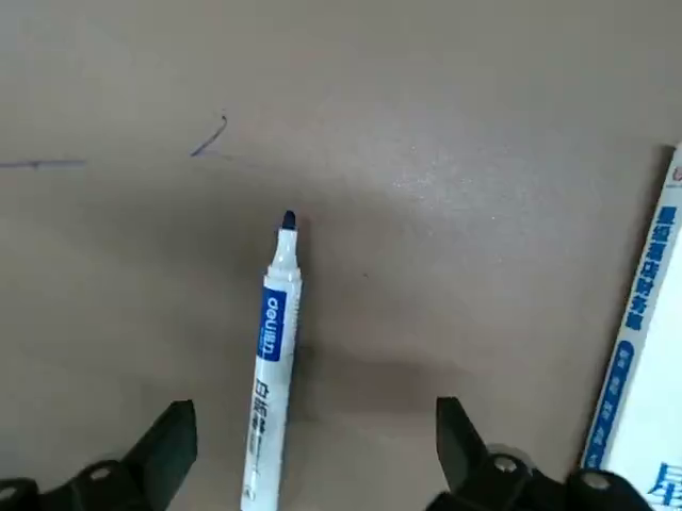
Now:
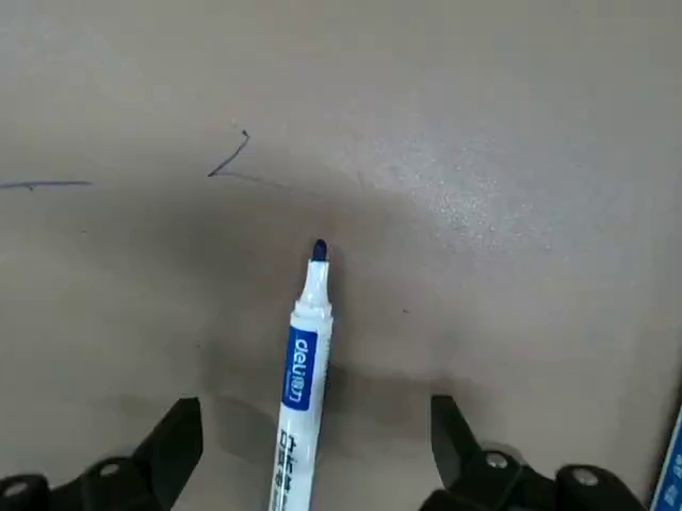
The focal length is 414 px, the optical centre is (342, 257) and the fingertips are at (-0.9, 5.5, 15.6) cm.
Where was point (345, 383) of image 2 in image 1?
[314, 355]
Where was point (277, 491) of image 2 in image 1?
[253, 433]
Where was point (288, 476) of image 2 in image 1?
[262, 419]
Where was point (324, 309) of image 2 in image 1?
[293, 271]
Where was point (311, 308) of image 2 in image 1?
[282, 270]
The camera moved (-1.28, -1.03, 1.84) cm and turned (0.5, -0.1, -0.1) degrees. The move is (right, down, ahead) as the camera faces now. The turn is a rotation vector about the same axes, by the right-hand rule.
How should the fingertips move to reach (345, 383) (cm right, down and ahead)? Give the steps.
Match in image 1: (314, 355)
Lens distortion: small
Corrected for the turn = (314, 355) rotated by (-0.5, 0.1, 0.1) degrees = (314, 359)
Parallax in x = 314 - 345 = -31 px
Pixels from centre = 314 - 342 = -28 px
Depth = (focal length * move right - pixels from centre * move ahead) / parallax = (414 * (-1.28) - (-28) * 1.84) / (-31) = (-529.92 - (-51.52)) / (-31) = -478.4 / (-31) = 15.4 cm
Right of the camera = (x - centre x) * depth / focal length = (345 - 342) * 15.4 / 414 = 0.1 cm
Down from the camera = (y - centre y) * depth / focal length = (383 - 257) * 15.4 / 414 = 4.7 cm
From the fingertips = (right, down, depth) - fingertips = (0.1, 4.7, 15.4) - (-0.9, 5.5, 15.6) = (1.0, -0.8, -0.2) cm
Between the fingers? yes
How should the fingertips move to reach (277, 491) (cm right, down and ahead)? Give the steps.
Match in image 1: (253, 433)
Lens distortion: small
Corrected for the turn = (253, 433) rotated by (-0.5, 0.1, 0.1) degrees = (253, 437)
Parallax in y = 437 - 491 = -54 px
Pixels from centre = 437 - 257 = 180 px
Depth = (focal length * move down - pixels from centre * move ahead) / parallax = (414 * (-1.03) - 180 * 1.84) / (-54) = (-426.42 - 331.2) / (-54) = -757.62 / (-54) = 14.0 cm
Right of the camera = (x - centre x) * depth / focal length = (277 - 342) * 14.0 / 414 = -2.2 cm
Down from the camera = (y - centre y) * depth / focal length = (491 - 257) * 14.0 / 414 = 7.9 cm
From the fingertips = (right, down, depth) - fingertips = (-2.2, 7.9, 14.0) - (-0.9, 5.5, 15.6) = (-1.3, 2.4, -1.6) cm
Between the fingers? no
